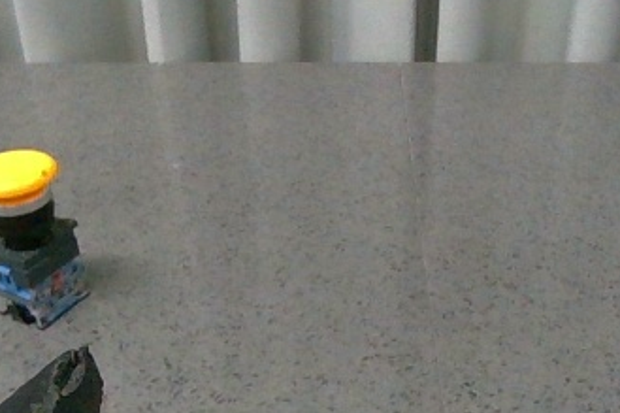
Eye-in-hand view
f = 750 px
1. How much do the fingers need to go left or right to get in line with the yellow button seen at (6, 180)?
Left 5.6 inches
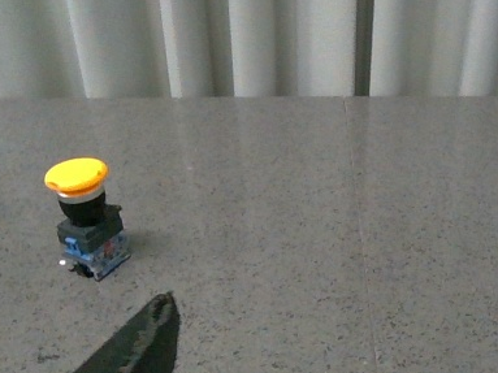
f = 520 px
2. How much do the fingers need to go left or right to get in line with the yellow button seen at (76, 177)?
Left 5.6 inches
